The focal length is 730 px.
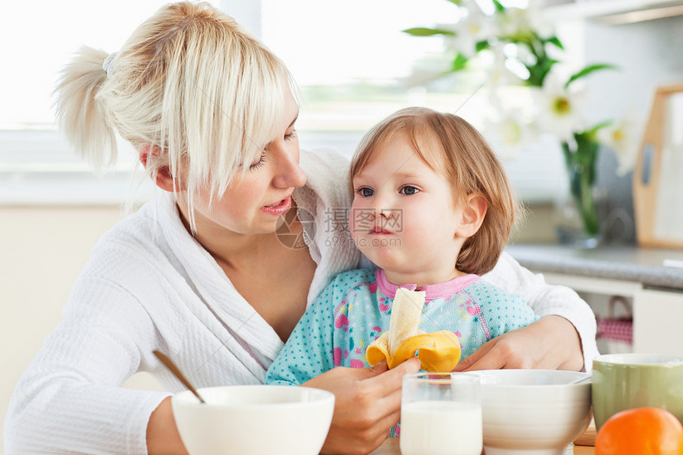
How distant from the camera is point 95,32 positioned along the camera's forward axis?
2.26m

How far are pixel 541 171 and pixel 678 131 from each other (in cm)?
67

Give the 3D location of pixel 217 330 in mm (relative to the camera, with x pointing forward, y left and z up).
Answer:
(1199, 205, -169)

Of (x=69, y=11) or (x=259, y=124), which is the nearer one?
(x=259, y=124)

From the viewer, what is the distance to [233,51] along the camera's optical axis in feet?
3.50

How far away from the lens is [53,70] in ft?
7.39

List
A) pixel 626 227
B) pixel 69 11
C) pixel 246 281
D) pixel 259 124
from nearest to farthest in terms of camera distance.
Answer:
pixel 259 124, pixel 246 281, pixel 69 11, pixel 626 227

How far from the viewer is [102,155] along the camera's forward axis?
4.08ft

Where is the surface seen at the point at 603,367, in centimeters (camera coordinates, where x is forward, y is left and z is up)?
(73, -27, -14)

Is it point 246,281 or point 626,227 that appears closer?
point 246,281

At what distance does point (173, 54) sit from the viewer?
107cm

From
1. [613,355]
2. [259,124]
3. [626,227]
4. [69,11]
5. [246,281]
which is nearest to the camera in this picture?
[613,355]

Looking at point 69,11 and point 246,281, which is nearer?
point 246,281

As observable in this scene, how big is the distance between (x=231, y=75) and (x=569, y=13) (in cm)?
187

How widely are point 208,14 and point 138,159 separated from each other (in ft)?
0.86

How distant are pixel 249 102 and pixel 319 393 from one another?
509mm

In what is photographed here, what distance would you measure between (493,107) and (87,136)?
1.52 meters

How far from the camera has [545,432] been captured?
72cm

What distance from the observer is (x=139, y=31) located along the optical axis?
1131 mm

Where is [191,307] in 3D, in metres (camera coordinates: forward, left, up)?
(1.20, 0.25, -0.13)

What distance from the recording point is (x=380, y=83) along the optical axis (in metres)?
2.60

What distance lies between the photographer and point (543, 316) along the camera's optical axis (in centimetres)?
111

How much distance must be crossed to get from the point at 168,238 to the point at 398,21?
1672 mm
